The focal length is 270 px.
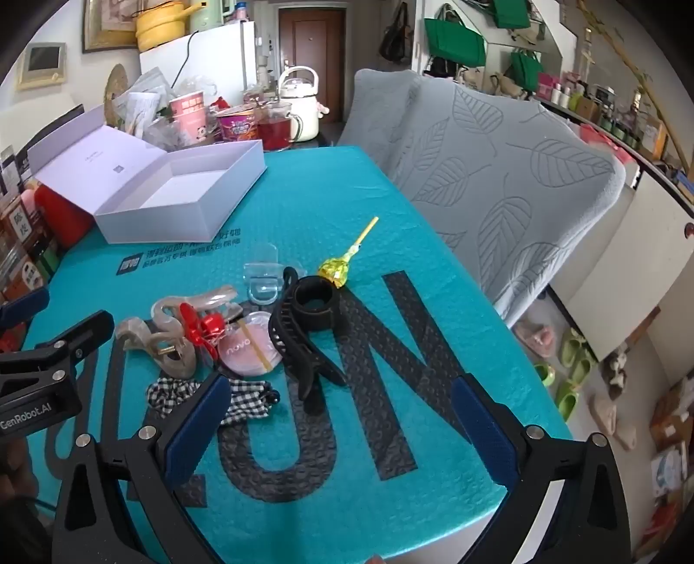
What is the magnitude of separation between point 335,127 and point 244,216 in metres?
3.636

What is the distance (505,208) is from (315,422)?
15.01 inches

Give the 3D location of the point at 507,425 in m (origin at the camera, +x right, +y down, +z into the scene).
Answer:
(0.053, 0.041, 0.066)

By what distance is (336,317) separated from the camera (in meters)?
0.212

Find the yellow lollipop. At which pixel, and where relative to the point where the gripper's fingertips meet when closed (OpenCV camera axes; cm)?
(338, 271), offset (-0.3, -5.7, 10.1)

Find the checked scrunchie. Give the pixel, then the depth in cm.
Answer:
[243,401], 15.2 cm

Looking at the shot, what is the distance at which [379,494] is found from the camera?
12.9cm

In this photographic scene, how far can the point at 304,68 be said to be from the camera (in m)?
0.450

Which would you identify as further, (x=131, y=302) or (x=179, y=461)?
(x=131, y=302)

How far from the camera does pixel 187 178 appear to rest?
0.418 metres

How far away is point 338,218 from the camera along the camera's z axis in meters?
0.318

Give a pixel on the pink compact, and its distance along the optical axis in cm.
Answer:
[247,343], 19.3 cm

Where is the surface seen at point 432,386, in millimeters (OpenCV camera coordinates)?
(66, 66, 178)

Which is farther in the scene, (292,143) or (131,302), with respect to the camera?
(292,143)

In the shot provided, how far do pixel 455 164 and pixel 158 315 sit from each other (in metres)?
0.490

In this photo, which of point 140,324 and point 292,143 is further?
point 292,143

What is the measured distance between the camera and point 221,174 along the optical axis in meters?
0.419

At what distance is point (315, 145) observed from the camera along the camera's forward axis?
549mm

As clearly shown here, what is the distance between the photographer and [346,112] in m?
3.186

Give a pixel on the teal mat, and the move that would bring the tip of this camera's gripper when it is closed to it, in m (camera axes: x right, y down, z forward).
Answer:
[330,204], offset (-0.016, -0.158, 0.211)

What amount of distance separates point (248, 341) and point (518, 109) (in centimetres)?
53.8
